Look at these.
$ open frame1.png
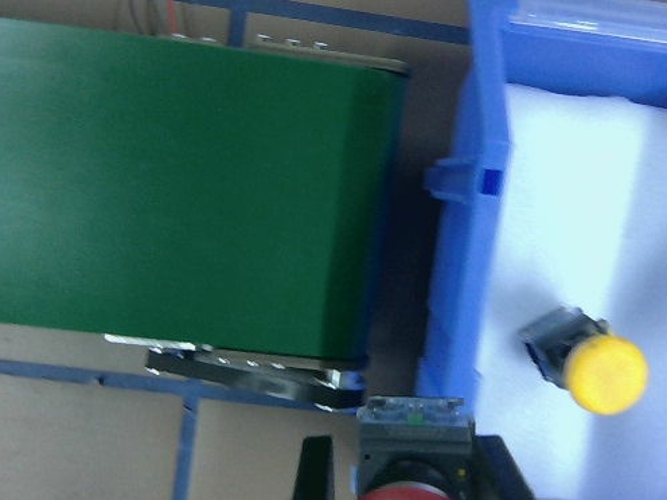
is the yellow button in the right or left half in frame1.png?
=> right
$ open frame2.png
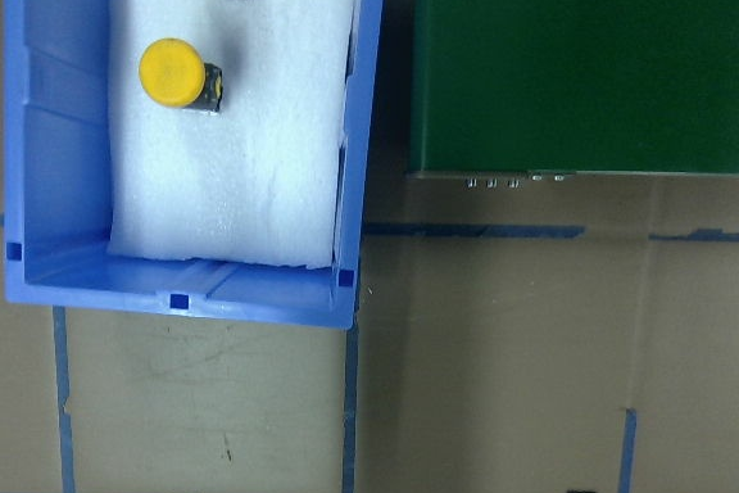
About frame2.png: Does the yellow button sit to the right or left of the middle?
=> left
